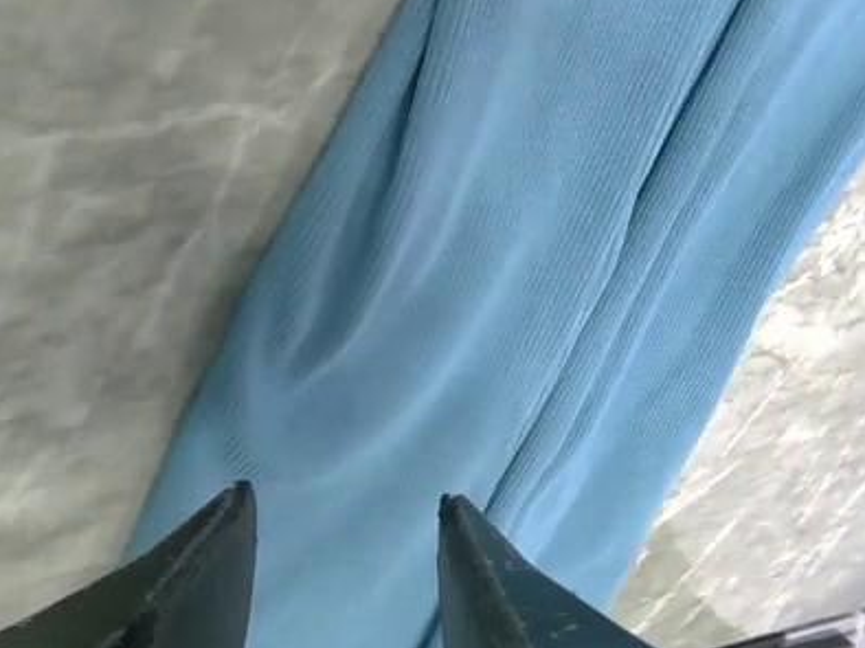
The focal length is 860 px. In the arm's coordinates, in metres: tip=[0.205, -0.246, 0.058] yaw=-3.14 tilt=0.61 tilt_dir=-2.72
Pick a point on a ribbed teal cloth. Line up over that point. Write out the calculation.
Ribbed teal cloth: pixel (633, 82)
Going straight down, the gripper lands at: (236, 382)
Offset right in the image ≈ 0.106 m
Offset up in the image ≈ 0.046 m
Image right, in the arm's axes = (cos(yaw), sin(yaw)) = (cos(-3.14), sin(-3.14)) = (-1.000, -0.002)
Image up, in the arm's axes = (-sin(yaw), cos(yaw)) = (0.002, -1.000)
Move = offset right × image right + offset up × image up = 0.106 × (-1.000, -0.002) + 0.046 × (0.002, -1.000) = (-0.106, -0.046) m
Target = tip + move = (0.205, -0.246) + (-0.106, -0.046) = (0.099, -0.292) m
Length of the move = √((-0.106)² + (-0.046)²) = 0.116 m
Lined up before the move (within 0.02 m)? 0.116 ≥ 0.02, so no
